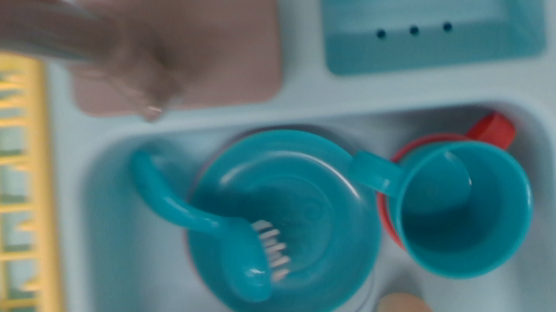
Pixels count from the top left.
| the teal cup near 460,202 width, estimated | 60 mm |
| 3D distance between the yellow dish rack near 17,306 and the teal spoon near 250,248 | 132 mm |
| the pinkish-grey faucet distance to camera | 131 mm |
